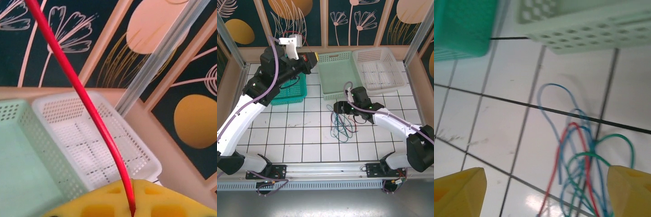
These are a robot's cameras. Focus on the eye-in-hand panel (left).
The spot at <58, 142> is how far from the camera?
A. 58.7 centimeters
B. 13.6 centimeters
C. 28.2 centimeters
A
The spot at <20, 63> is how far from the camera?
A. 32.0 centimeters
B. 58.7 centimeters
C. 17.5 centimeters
B
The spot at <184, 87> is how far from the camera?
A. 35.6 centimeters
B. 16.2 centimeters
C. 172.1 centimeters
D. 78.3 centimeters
D
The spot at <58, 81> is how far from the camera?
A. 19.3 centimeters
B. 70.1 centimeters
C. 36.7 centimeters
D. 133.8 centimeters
B
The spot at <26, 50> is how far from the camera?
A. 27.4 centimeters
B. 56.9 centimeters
B
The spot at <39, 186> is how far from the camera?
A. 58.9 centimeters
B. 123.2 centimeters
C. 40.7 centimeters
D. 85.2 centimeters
A
